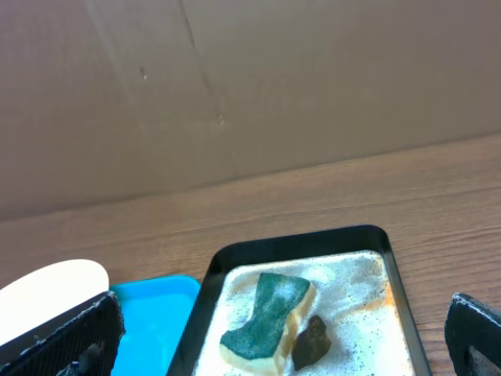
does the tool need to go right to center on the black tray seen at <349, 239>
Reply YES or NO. YES
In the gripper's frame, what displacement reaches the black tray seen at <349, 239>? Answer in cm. 7 cm to the right, 13 cm down and 24 cm forward
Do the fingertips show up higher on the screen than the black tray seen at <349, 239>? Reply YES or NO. NO
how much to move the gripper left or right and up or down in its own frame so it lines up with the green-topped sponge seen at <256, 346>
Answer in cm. 2 cm to the left and 15 cm down
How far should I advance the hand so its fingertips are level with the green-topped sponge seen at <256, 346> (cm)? 12 cm
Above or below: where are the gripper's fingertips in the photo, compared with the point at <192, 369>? above
